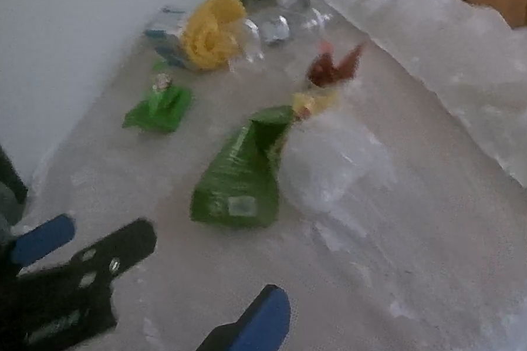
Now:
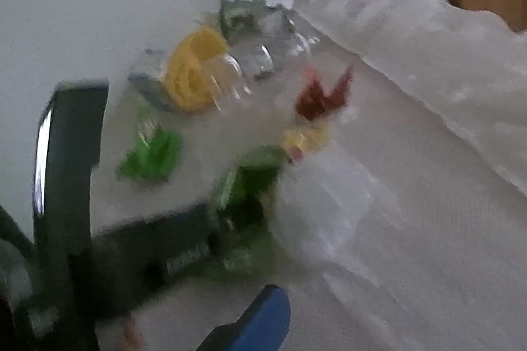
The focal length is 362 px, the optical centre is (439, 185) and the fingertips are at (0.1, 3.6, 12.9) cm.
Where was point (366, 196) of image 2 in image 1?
[365, 155]
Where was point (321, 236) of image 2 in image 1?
[322, 186]
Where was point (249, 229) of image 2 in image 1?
[254, 179]
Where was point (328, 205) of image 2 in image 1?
[332, 159]
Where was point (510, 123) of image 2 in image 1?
[497, 107]
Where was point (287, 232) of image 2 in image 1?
[291, 182]
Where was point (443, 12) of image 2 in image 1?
[450, 4]
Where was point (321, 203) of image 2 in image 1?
[325, 155]
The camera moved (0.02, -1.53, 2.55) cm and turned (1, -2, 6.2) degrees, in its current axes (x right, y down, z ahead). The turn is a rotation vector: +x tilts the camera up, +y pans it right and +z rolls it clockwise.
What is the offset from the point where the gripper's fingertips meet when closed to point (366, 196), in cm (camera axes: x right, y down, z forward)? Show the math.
Match in image 1: (365, 155)
Lens distortion: small
Without the rotation = (365, 155) rotated by (-1, 2, -6.2) degrees = (376, 169)
Disparity in y = 169 - 196 = -27 px
Pixels from centre = 169 - 185 = -16 px
Depth = (focal length · move down - pixels from centre · move ahead) / disparity = (362 · (-1.53) - (-16) · 2.55) / (-27) = (-553.86 - (-40.8)) / (-27) = -513.06 / (-27) = 19.0 cm
Right of the camera = (x - centre x) · depth / focal length = (366 - 439) · 19.0 / 362 = -3.8 cm
Down from the camera = (y - centre y) · depth / focal length = (196 - 185) · 19.0 / 362 = 0.6 cm
From the fingertips = (right, down, depth) - fingertips = (-3.8, 0.6, 19.0) - (0.1, 3.6, 12.9) = (-3.9, -3.0, 6.1) cm
If I closed now, would that point be between the fingertips? no
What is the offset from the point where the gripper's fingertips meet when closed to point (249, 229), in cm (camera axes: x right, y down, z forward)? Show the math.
Match in image 1: (254, 179)
Lens distortion: too large to triangulate
Depth by eye ≈ 21.3 cm
Right of the camera ≈ -12.5 cm
Down from the camera ≈ 2.9 cm
From the fingertips = (right, down, depth) - fingertips = (-12.5, 2.9, 21.3) - (0.1, 3.6, 12.9) = (-12.6, -0.7, 8.4) cm
If I closed now, would that point be between the fingertips? no
